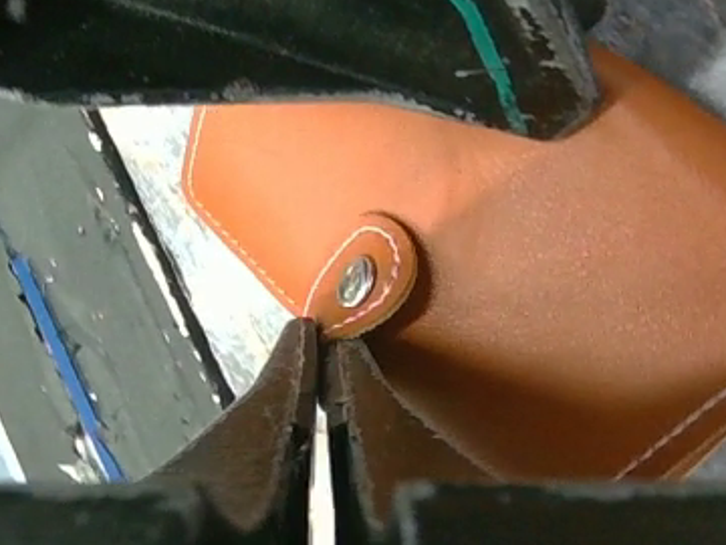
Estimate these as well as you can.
camera distance the card holder located at (x=597, y=305) minus the point at (x=166, y=81): 0.022 m
camera distance the point at (x=335, y=152) minus the point at (x=283, y=376): 0.029 m
camera distance the point at (x=51, y=441) minus the point at (x=716, y=118): 0.138 m
the point at (x=41, y=285) camera depth: 0.237 m
camera depth of the point at (x=337, y=85): 0.102 m
